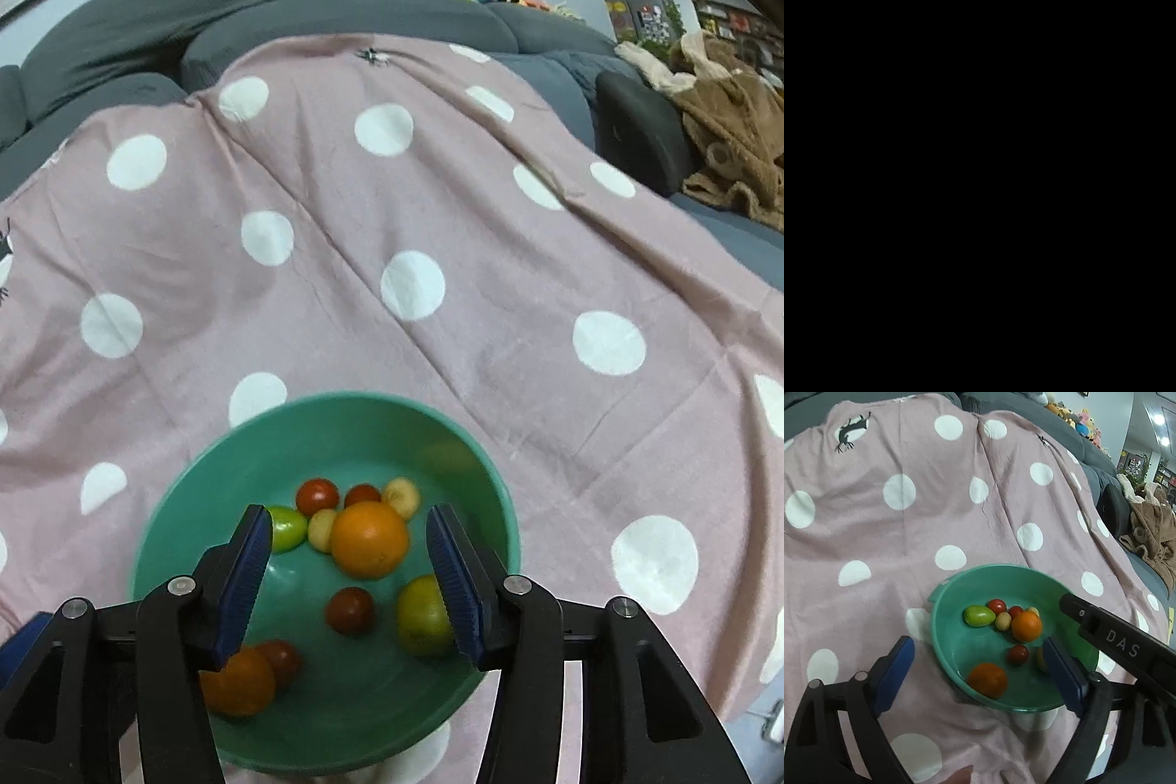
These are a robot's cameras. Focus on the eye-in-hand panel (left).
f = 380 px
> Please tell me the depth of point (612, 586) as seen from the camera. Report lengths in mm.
approximately 186 millimeters
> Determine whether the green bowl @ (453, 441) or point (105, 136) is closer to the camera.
the green bowl @ (453, 441)
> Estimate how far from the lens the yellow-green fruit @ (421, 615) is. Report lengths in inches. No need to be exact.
approximately 6 inches
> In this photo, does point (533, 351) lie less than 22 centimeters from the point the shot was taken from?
nope
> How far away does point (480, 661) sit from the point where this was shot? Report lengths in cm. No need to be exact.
approximately 6 centimeters
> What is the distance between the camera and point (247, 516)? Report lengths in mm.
approximately 104 millimeters
